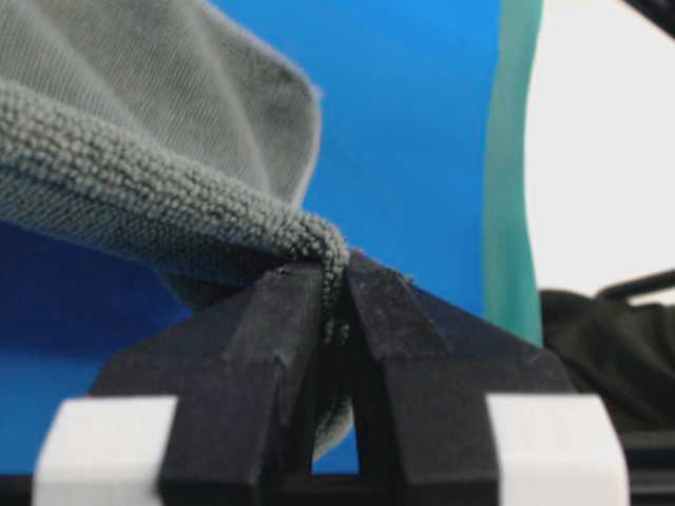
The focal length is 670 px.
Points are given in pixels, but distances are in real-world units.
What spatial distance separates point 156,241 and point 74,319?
2.42 inches

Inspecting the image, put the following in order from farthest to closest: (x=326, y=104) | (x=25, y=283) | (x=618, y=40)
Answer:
(x=618, y=40) → (x=326, y=104) → (x=25, y=283)

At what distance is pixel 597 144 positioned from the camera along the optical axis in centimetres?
38.9

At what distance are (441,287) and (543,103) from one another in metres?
0.142

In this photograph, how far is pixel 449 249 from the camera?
30.0 centimetres

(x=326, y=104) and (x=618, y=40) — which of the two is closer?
(x=326, y=104)

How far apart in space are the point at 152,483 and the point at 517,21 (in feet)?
1.152

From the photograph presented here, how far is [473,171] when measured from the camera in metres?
0.319

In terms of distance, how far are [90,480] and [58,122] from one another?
0.090 m

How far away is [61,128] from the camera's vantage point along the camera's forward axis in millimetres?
134

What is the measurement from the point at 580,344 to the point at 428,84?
0.479 feet

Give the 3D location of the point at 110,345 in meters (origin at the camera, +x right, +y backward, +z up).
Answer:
(-0.065, -0.202, -0.029)

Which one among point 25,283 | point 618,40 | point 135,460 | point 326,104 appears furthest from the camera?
point 618,40

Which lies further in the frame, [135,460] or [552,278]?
[552,278]

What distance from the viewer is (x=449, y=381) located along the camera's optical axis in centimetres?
7.7

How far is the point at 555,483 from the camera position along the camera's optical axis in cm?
6.4

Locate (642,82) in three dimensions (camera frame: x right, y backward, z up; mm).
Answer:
(206, -433, 108)

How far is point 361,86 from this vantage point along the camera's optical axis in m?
0.290

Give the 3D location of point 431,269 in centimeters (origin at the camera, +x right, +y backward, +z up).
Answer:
(4.6, -29.1, -0.9)

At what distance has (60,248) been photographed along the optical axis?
0.199 metres

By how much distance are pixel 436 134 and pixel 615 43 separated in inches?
7.61

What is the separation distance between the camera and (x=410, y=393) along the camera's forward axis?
0.075 metres

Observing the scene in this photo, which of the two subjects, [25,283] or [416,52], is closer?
[25,283]
